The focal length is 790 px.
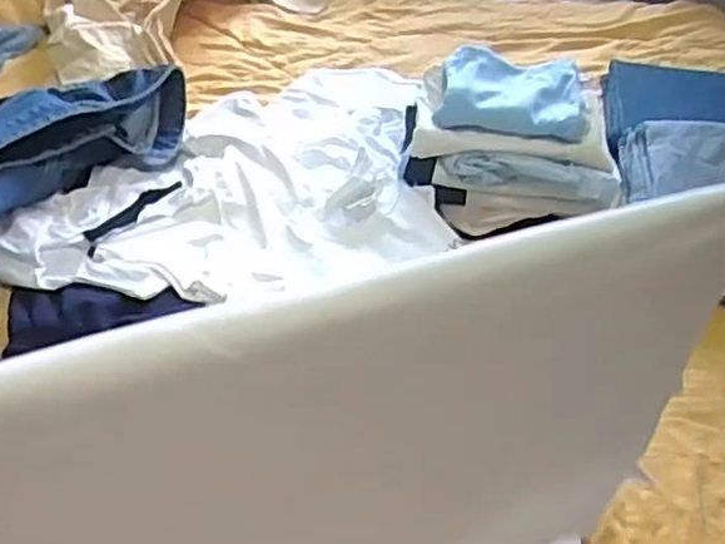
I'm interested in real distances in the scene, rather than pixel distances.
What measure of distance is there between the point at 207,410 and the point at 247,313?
0.06m

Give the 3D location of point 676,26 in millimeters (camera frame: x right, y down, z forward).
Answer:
(554, -431, 1386)

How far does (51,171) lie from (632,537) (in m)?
0.78

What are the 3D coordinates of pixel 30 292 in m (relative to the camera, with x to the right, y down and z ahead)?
(-0.377, 0.023, 0.908)

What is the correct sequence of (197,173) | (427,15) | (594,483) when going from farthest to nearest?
(427,15) → (197,173) → (594,483)

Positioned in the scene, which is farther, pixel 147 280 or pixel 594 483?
pixel 147 280

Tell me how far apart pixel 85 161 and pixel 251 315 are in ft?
2.63

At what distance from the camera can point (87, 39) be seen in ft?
3.89

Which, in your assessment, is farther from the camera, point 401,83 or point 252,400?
point 401,83

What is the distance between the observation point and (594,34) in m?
1.38

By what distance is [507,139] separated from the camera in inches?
37.59

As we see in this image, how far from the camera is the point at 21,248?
36.40 inches

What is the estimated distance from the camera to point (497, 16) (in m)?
1.45

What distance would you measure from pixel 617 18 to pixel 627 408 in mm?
1124

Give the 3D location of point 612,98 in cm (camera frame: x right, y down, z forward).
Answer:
(38.6, -26.7, 121.4)

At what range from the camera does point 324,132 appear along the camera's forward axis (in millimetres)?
1121

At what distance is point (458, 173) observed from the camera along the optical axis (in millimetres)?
978

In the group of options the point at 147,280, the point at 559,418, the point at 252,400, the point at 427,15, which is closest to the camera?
the point at 252,400

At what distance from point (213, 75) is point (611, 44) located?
678 millimetres

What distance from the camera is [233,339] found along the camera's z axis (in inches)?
12.51

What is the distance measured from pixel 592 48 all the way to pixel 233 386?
46.56 inches

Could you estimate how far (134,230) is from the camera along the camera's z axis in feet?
3.15

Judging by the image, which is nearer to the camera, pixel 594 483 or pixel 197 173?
pixel 594 483
